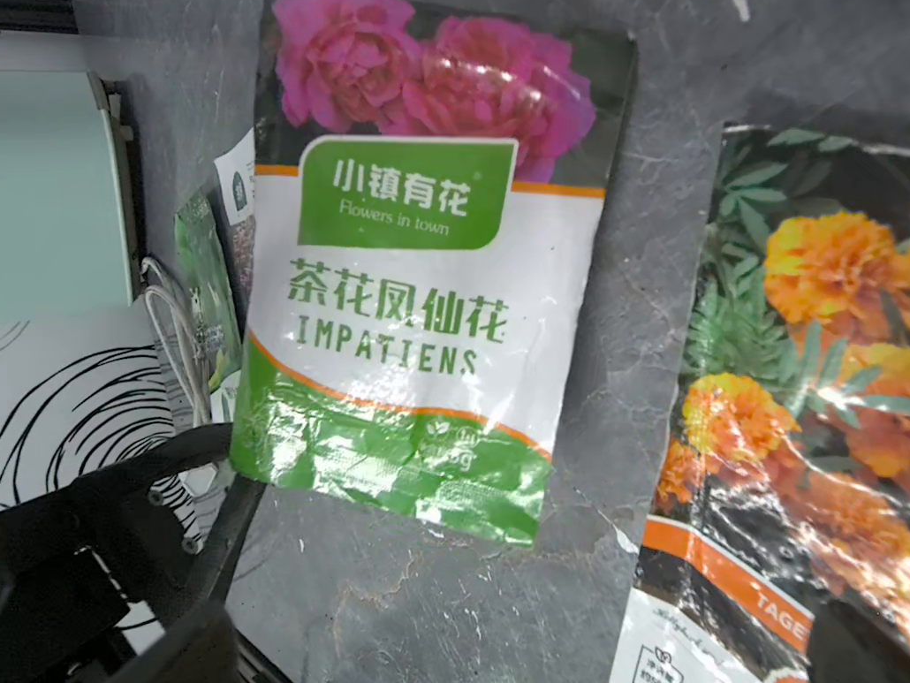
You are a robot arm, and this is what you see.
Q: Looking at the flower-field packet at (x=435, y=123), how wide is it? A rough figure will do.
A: ~10 centimeters.
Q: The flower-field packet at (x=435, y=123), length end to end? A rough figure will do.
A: ~14 centimeters.
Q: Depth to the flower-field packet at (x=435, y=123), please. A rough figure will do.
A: ~16 centimeters.
